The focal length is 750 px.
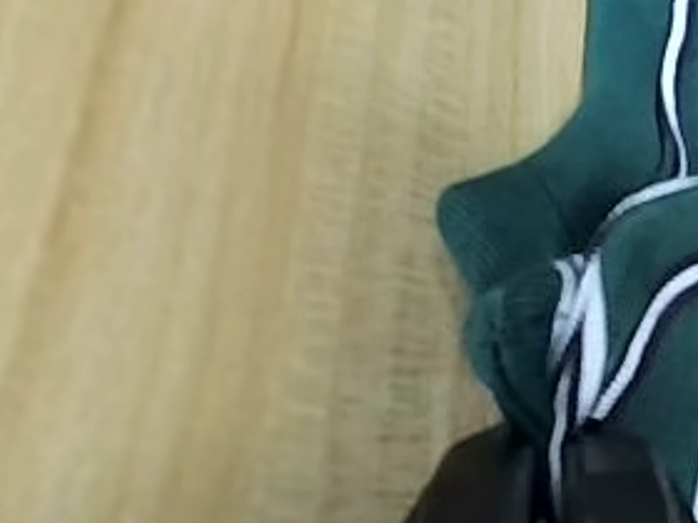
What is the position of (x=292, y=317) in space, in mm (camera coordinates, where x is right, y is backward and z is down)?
(-8, -121, 9)

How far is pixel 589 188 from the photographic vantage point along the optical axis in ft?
0.46

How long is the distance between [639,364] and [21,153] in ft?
0.30

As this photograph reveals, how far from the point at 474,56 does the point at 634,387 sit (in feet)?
0.29

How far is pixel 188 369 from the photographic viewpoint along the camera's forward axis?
11.2 cm

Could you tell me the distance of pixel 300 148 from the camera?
0.14 metres

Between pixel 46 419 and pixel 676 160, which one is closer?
pixel 46 419

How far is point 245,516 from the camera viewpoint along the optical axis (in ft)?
0.35

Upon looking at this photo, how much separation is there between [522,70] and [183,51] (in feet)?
0.22

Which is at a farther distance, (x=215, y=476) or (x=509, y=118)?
(x=509, y=118)

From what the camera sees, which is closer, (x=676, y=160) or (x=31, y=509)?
(x=31, y=509)

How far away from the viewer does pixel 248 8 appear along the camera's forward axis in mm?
144

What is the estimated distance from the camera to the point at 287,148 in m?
0.14

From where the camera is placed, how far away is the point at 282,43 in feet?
0.47

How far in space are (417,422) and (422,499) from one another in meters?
0.05

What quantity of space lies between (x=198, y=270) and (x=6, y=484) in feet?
0.13

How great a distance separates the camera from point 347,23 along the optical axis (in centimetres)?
15.3

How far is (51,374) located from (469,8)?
0.11m

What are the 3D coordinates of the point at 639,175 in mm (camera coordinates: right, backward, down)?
(57, -146, -17)

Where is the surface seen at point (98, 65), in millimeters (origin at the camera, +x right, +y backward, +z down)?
(-36, -128, -28)

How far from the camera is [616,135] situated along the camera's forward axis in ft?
0.49
